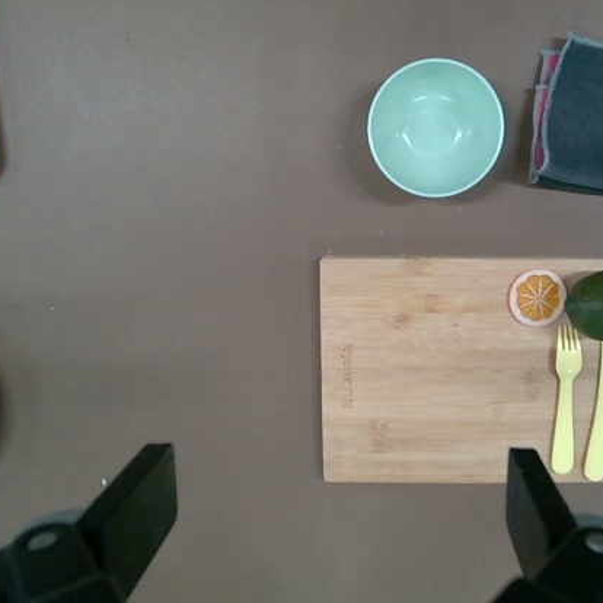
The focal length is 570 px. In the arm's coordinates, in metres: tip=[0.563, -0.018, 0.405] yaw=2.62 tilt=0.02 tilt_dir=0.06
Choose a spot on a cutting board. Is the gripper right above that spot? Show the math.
Cutting board: pixel (436, 383)
Going straight down, the gripper lands at: (375, 265)
Offset right in the picture ≈ 0.060 m
Offset up in the picture ≈ -0.123 m
Picture right, in the arm's axes = (cos(yaw), sin(yaw)) = (cos(2.62), sin(2.62)) = (-0.867, 0.498)
Picture up, in the arm's axes = (-sin(yaw), cos(yaw)) = (-0.498, -0.867)
Move = offset right × picture right + offset up × picture up = 0.060 × (-0.867, 0.498) + (-0.123) × (-0.498, -0.867) = (0.009, 0.137) m
Target = tip + move = (0.563, -0.018) + (0.009, 0.137) = (0.572, 0.119) m
Distance to move = √(0.009² + 0.137²) = 0.137 m
Lined up (within 0.02 m)? 0.137 ≥ 0.02, so no
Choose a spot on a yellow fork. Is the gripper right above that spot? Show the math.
Yellow fork: pixel (570, 344)
Going straight down, the gripper lands at: (375, 265)
Offset right in the picture ≈ 0.193 m
Offset up in the picture ≈ -0.081 m
Picture right, in the arm's axes = (cos(yaw), sin(yaw)) = (cos(2.62), sin(2.62)) = (-0.867, 0.498)
Picture up, in the arm's axes = (-sin(yaw), cos(yaw)) = (-0.498, -0.867)
Move = offset right × picture right + offset up × picture up = 0.193 × (-0.867, 0.498) + (-0.081) × (-0.498, -0.867) = (-0.127, 0.166) m
Target = tip + move = (0.563, -0.018) + (-0.127, 0.166) = (0.436, 0.148) m
Distance to move = √((-0.127)² + 0.166²) = 0.209 m
Lined up (within 0.02 m)? 0.209 ≥ 0.02, so no
